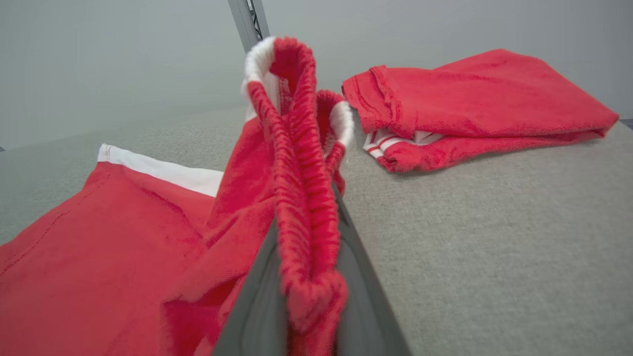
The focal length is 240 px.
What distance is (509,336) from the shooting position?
0.371ft

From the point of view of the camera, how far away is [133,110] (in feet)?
2.15

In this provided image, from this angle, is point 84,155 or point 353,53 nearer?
point 84,155

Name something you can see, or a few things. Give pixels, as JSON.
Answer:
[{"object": "elastic waistband", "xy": [301, 173]}]

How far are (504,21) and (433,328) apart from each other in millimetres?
634

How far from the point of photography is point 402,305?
12.9 cm

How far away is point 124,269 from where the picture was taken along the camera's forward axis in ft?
0.53

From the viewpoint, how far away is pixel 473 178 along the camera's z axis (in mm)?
180

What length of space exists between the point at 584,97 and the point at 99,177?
444 millimetres

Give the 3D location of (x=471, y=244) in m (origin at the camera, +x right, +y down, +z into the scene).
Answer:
(0.096, 0.043, 0.147)

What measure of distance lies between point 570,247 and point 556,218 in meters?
0.02

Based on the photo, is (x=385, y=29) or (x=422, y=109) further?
(x=385, y=29)

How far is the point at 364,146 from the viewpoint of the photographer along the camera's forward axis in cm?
21.7

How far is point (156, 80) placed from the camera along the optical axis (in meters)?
0.59

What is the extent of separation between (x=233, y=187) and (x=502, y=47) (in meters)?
0.67

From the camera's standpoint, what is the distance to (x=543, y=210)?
6.10 inches

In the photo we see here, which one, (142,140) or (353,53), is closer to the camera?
(142,140)

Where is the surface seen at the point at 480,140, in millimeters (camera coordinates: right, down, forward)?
(131, -26, 190)
